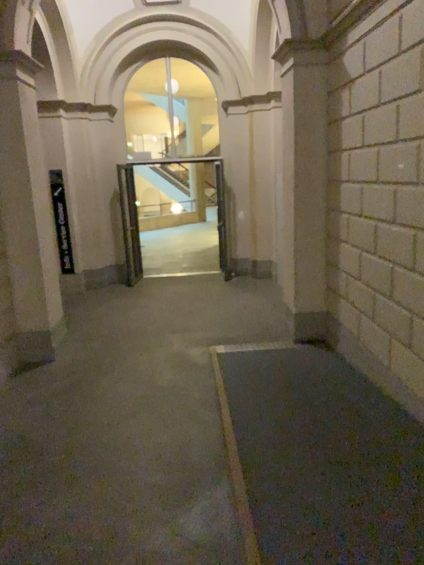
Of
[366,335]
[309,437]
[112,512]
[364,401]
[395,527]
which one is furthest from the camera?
[366,335]

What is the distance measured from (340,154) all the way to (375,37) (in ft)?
3.77

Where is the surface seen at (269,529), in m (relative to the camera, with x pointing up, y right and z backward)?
(-1.14, 0.26, -2.18)

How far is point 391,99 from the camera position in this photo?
128 inches

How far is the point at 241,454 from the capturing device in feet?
9.34

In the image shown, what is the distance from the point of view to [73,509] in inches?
110

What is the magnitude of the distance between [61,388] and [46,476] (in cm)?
135

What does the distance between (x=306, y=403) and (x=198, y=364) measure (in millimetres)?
1593

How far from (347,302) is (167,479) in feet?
8.05

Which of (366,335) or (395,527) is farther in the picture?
(366,335)

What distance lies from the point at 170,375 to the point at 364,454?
227 cm

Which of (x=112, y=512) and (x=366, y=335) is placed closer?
(x=112, y=512)

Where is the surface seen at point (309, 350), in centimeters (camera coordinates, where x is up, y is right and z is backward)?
(-73, 101, -498)

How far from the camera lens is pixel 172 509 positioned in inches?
109

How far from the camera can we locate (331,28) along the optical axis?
4.35 m

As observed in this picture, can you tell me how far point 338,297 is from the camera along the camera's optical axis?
5.00 meters

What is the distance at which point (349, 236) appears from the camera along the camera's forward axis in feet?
14.3

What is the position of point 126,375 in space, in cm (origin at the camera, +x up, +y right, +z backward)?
(-93, -85, -467)

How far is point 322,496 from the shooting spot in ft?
7.87

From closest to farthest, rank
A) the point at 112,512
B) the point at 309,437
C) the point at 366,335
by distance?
1. the point at 112,512
2. the point at 309,437
3. the point at 366,335

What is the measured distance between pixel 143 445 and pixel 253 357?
172 cm

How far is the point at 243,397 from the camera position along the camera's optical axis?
3758mm
